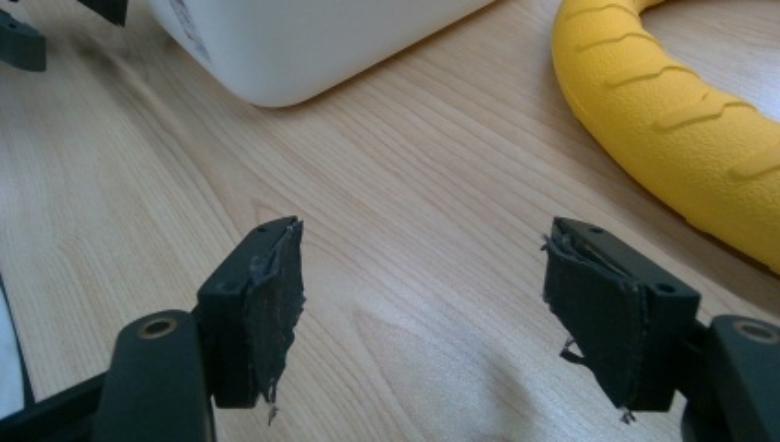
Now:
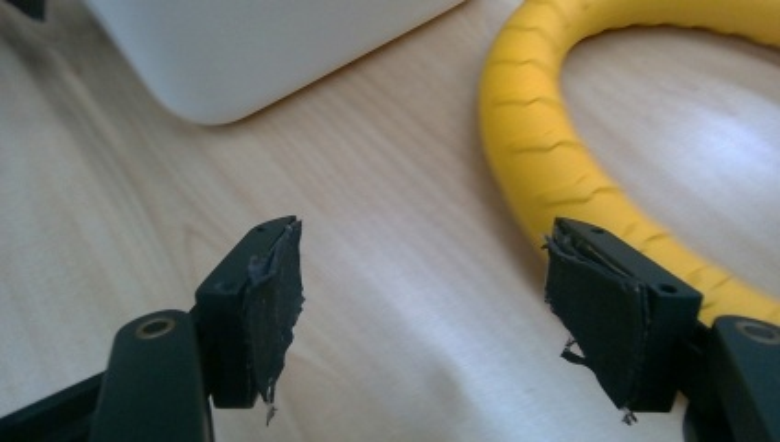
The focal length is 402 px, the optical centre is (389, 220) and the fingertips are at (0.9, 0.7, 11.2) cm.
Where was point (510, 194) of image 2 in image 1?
[604, 145]
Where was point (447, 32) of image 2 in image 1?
[503, 17]
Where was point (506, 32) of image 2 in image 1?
out of view
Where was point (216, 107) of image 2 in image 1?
[280, 90]
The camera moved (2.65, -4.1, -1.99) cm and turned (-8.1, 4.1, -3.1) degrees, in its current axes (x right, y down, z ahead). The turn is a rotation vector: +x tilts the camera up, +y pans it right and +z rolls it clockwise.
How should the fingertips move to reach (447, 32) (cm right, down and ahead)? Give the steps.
Match in image 1: (503, 17)
Lens distortion: small
Corrected for the turn = (503, 17) rotated by (8.1, -4.1, 3.1) degrees = (494, -49)
Shift in y = -49 - 32 = -81 px
Pixels from centre = -49 - 220 = -269 px
Depth = (focal length * move down - pixels from centre * move ahead) / shift = (402 * (-4.1) - (-269) * (-1.99)) / (-81) = (-1648.2 - 535.31) / (-81) = -2183.51 / (-81) = 27.0 cm
Right of the camera ≈ 4.0 cm
Down from the camera ≈ -12.7 cm
From the fingertips = (right, down, depth) - fingertips = (4.0, -12.7, 27.0) - (0.9, 0.7, 11.2) = (3.1, -13.4, 15.8) cm
Would closing now pinch that exact spot? no
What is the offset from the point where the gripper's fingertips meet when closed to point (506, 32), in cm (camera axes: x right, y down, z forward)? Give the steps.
Match in image 1: out of view, so can't triangulate
Depth by eye ≈ 21.1 cm
Right of the camera = (x - centre x) * depth / focal length = (506 - 389) * 21.1 / 402 = 6.1 cm
Down from the camera = (y - centre y) * depth / focal length = (32 - 220) * 21.1 / 402 = -9.9 cm
From the fingertips = (right, down, depth) - fingertips = (6.1, -9.9, 21.1) - (0.9, 0.7, 11.2) = (5.2, -10.6, 9.9) cm
Would closing now pinch that exact spot? no
